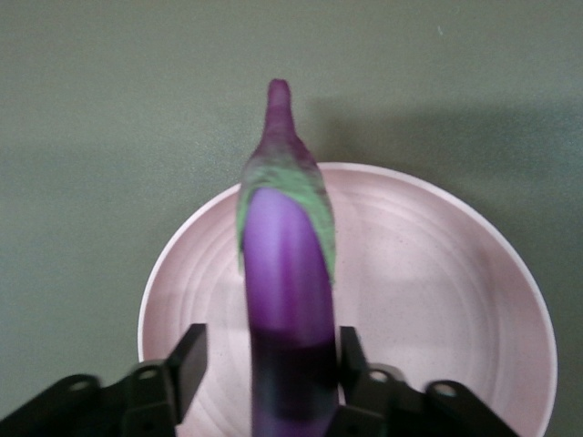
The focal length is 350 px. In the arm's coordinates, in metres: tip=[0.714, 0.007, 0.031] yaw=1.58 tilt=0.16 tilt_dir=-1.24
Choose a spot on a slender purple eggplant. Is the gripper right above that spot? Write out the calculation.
Slender purple eggplant: at (284, 309)
Where the gripper would land: (272, 355)
Offset right in the picture ≈ 0.014 m
Offset up in the picture ≈ 0.037 m
Picture right, in the arm's axes = (cos(yaw), sin(yaw)) = (cos(1.58), sin(1.58)) = (-0.009, 1.000)
Picture up, in the arm's axes = (-sin(yaw), cos(yaw)) = (-1.000, -0.009)
Move = offset right × picture right + offset up × picture up = 0.014 × (-0.009, 1.000) + 0.037 × (-1.000, -0.009) = (-0.037, 0.014) m
New position = tip + move = (0.714, 0.007) + (-0.037, 0.014) = (0.677, 0.021) m
Distance to move = √((-0.037)² + 0.014²) = 0.040 m
Lined up (within 0.02 m)? 0.040 ≥ 0.02, so no
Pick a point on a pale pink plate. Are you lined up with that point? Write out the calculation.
Pale pink plate: at (437, 290)
Where the gripper would land: (272, 355)
Offset right in the picture ≈ 0.078 m
Offset up in the picture ≈ 0.025 m
Picture right, in the arm's axes = (cos(yaw), sin(yaw)) = (cos(1.58), sin(1.58)) = (-0.009, 1.000)
Picture up, in the arm's axes = (-sin(yaw), cos(yaw)) = (-1.000, -0.009)
Move = offset right × picture right + offset up × picture up = 0.078 × (-0.009, 1.000) + 0.025 × (-1.000, -0.009) = (-0.026, 0.078) m
New position = tip + move = (0.714, 0.007) + (-0.026, 0.078) = (0.688, 0.085) m
Distance to move = √((-0.026)² + 0.078²) = 0.082 m
Lined up (within 0.02 m)? 0.082 ≥ 0.02, so no
